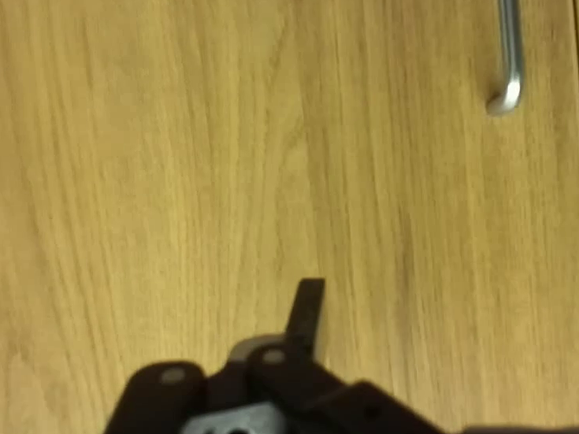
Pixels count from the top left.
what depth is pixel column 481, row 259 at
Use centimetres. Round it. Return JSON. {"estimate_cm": 24}
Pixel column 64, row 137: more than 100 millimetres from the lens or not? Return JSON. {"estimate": true}
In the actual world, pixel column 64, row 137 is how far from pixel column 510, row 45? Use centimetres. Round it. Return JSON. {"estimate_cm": 19}
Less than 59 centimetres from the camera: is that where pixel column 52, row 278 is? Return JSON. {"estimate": true}
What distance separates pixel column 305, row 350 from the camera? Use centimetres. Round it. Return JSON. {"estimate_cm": 12}
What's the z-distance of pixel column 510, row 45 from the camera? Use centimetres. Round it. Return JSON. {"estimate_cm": 22}
